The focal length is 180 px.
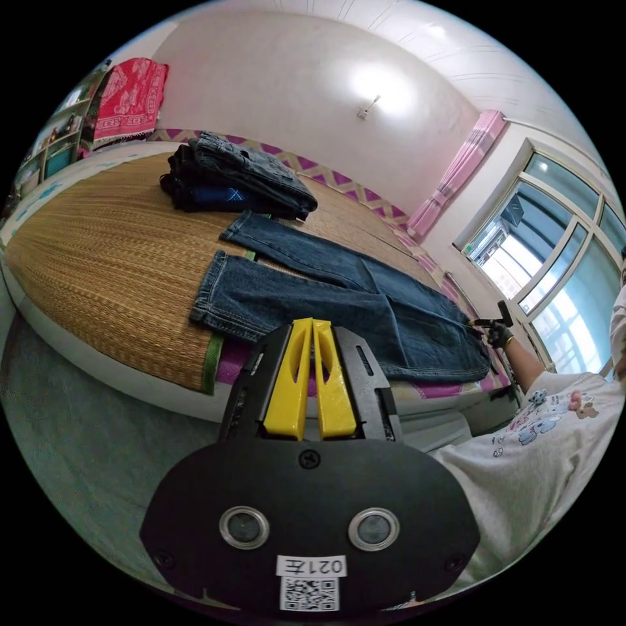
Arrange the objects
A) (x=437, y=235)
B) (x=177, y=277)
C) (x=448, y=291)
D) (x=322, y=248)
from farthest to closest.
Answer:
(x=437, y=235), (x=448, y=291), (x=322, y=248), (x=177, y=277)

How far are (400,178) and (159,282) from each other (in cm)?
250.4

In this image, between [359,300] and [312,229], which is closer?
[359,300]

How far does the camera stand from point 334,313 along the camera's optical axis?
1.122ft

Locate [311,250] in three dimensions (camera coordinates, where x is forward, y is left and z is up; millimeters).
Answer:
(502, 14, 193)

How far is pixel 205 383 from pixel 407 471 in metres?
0.235

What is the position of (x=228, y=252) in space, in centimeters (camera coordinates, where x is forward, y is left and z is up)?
(33.2, 17.6, 13.4)

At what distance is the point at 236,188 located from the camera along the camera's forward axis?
0.394 m

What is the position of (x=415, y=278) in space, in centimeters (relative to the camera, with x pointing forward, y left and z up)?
(82.1, -49.2, 19.8)

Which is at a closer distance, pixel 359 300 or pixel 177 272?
pixel 177 272

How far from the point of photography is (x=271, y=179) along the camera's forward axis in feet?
1.388

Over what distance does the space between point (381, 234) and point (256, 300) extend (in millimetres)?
1160

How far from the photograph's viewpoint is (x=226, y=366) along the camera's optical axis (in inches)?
8.63

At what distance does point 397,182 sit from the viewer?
5.633ft

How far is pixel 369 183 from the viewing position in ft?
5.785

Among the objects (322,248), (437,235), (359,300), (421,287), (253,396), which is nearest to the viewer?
(253,396)

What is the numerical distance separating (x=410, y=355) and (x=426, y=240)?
2.131m

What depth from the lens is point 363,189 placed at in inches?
71.70

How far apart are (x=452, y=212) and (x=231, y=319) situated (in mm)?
2479

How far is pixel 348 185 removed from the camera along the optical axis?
178.6 centimetres

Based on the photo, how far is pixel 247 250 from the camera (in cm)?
36.2

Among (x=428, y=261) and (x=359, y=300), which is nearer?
(x=359, y=300)

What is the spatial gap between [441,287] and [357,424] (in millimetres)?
1329
